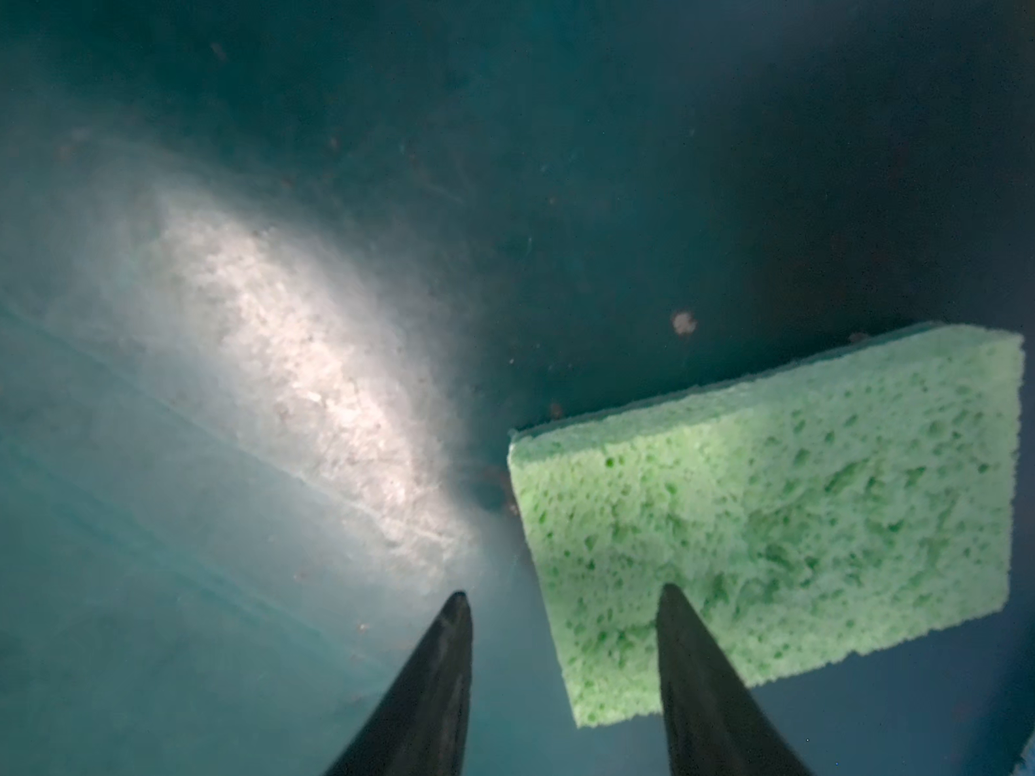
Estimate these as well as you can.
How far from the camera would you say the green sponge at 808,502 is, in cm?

Approximately 9.9 centimetres.

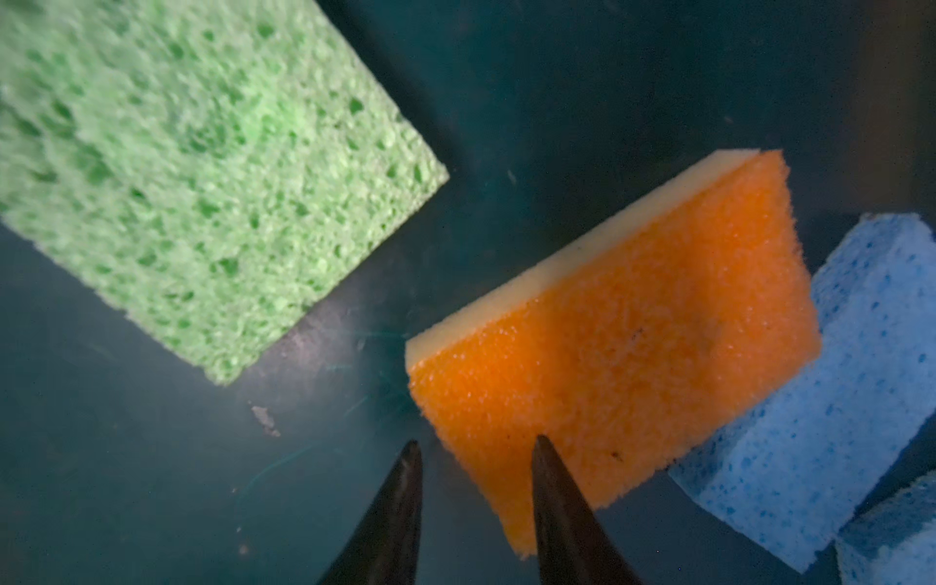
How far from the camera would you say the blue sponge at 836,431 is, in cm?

Approximately 12.5 centimetres.

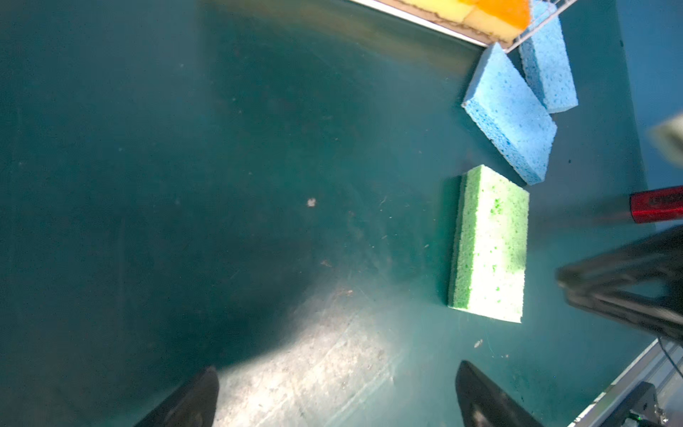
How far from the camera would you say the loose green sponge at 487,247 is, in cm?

Approximately 19.3 centimetres.

